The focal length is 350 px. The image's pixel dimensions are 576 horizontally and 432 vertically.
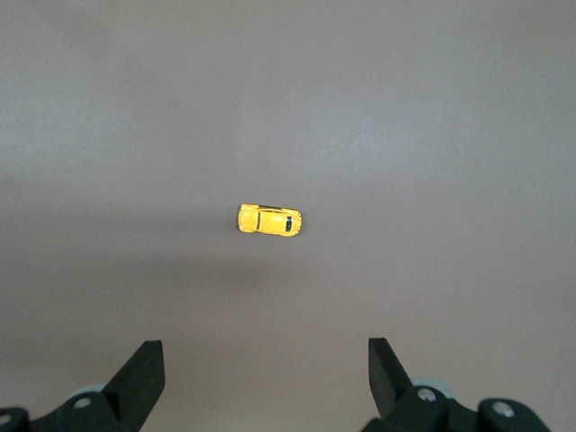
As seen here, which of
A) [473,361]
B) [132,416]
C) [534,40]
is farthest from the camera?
[473,361]

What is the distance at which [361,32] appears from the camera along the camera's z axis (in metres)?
0.56

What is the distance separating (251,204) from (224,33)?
0.28 metres

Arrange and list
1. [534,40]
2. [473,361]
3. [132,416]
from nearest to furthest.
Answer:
[132,416] < [534,40] < [473,361]

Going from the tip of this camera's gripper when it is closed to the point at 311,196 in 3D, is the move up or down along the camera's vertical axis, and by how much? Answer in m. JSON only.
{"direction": "up", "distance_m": 0.095}

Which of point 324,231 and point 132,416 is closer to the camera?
point 132,416

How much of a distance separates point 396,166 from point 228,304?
378 mm

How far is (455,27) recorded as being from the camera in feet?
1.81

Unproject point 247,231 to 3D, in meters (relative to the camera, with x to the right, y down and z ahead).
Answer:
(-0.070, 0.024, 0.578)

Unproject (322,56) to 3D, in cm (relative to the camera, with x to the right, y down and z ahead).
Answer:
(5.3, -26.2, 56.3)

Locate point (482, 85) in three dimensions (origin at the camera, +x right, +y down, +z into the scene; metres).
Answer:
(0.313, -0.214, 0.561)

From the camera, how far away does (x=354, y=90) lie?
569 millimetres

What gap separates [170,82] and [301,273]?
391 mm

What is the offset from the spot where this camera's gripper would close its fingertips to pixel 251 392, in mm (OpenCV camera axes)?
(-61, 266, 480)

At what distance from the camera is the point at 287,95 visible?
0.57 m

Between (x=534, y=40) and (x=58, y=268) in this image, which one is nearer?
(x=534, y=40)

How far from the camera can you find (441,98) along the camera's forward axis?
0.56m

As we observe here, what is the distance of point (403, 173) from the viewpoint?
0.58 metres

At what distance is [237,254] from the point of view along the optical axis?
2.004 feet

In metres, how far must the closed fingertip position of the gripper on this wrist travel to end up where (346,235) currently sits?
0.45

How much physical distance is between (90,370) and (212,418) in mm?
247

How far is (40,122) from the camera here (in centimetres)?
59.2

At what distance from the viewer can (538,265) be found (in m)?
0.59

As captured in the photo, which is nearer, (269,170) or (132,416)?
(132,416)

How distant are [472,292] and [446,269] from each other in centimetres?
6.2

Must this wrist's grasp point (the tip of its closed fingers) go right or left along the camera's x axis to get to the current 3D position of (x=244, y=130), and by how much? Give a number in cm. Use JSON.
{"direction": "left", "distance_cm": 6.6}

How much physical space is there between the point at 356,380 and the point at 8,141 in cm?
74.6
